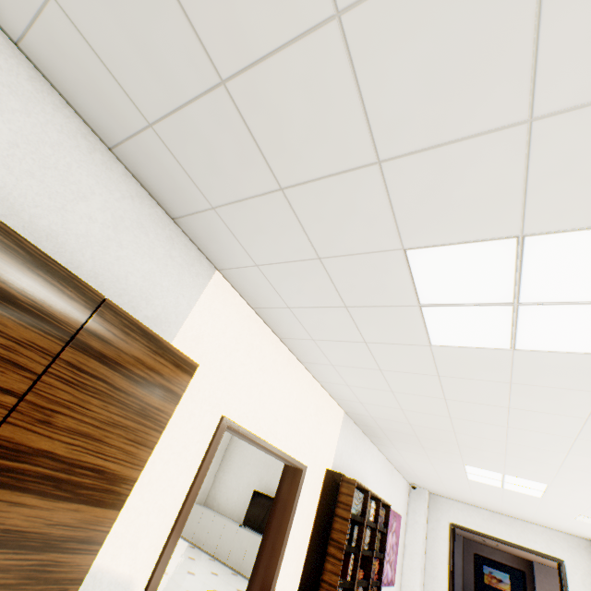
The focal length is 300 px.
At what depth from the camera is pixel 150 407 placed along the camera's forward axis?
1.38 meters

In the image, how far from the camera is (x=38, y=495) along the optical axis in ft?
3.37

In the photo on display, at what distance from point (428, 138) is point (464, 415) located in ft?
9.54

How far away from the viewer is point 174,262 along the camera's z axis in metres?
2.00

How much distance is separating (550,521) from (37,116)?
9.15 meters

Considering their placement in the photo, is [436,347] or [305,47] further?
[436,347]

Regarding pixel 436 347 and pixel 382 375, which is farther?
pixel 382 375

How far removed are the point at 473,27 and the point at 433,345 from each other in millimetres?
1845

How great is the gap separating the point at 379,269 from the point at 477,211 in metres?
0.58

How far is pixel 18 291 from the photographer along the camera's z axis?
1000 mm

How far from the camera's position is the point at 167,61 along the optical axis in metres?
1.19

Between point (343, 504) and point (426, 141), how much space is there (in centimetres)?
377

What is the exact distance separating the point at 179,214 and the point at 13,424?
4.45 ft

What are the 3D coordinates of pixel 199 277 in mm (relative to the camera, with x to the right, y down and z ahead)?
(-703, -132, 2174)

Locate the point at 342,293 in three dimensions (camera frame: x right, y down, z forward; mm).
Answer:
(322, -16, 2043)

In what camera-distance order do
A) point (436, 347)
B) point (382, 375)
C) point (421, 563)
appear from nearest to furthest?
point (436, 347) < point (382, 375) < point (421, 563)

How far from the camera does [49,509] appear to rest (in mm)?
1051

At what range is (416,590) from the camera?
20.6ft

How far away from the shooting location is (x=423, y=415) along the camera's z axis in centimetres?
339

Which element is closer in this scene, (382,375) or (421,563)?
(382,375)

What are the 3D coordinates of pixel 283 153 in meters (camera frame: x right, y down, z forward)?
(-0.06, -0.65, 1.35)

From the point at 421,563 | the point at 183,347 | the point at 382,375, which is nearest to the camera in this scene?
the point at 183,347

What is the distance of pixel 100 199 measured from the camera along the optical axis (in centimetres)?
162
